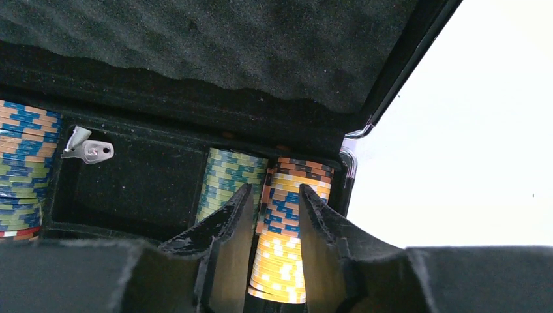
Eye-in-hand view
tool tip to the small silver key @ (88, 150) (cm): 14
